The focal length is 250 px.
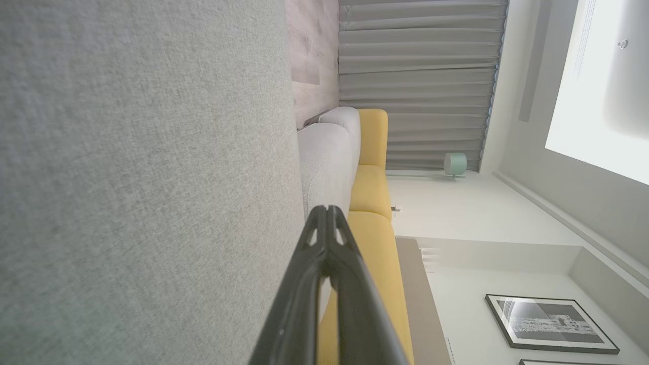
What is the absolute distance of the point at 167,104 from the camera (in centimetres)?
13.0

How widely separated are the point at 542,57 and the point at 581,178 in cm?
137.4

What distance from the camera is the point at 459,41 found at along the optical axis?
2.891 m

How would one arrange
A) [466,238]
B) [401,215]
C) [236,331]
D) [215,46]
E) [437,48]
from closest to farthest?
[215,46] → [236,331] → [466,238] → [401,215] → [437,48]

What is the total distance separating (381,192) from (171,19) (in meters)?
2.041

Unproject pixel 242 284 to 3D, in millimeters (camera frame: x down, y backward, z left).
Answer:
(76, -208, 69)

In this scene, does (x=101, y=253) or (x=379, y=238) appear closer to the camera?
(x=101, y=253)

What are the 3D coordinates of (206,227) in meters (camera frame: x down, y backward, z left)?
(0.022, -0.162, 0.077)

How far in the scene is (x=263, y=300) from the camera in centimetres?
24.6

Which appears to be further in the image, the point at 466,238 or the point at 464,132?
the point at 464,132

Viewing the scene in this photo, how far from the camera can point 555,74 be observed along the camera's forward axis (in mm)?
2279

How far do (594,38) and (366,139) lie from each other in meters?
2.039

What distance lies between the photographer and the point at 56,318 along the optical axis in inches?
3.40

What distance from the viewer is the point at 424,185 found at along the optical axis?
9.798 ft

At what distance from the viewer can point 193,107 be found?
14.8cm

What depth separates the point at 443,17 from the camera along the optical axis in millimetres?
2839

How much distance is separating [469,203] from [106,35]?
287.7 cm

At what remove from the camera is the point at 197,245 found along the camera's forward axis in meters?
0.155

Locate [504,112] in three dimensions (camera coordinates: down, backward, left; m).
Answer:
(-0.998, -2.945, -2.190)

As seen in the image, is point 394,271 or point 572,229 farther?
point 572,229

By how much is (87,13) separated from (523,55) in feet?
12.513

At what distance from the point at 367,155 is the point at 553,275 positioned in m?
1.902

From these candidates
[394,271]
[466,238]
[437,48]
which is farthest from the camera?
[437,48]
